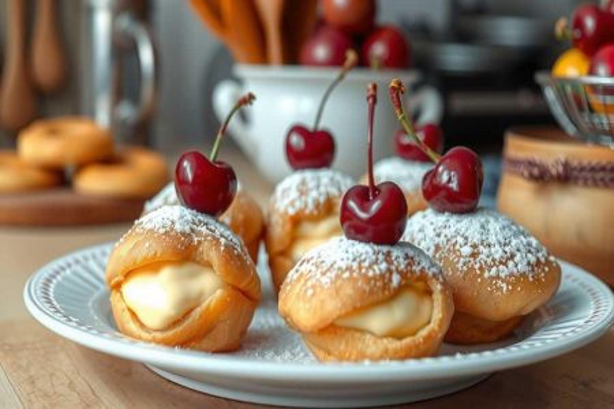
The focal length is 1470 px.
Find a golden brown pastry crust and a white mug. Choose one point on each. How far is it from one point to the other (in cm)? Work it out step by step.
Golden brown pastry crust: pixel (355, 295), depth ≈ 55.4 cm
White mug: pixel (303, 102), depth ≈ 92.8 cm
Difference in the image plane ≈ 10.0 cm
Depth difference = 92.8 − 55.4 = 37.4 cm
Distance = √(difference in the image plane² + depth difference²) = √(10.0² + 37.4²) = 38.7 cm
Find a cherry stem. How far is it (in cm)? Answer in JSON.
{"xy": [370, 135], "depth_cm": 57.5}
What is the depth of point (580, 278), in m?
0.670
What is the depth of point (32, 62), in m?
1.036
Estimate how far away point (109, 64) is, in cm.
109.3
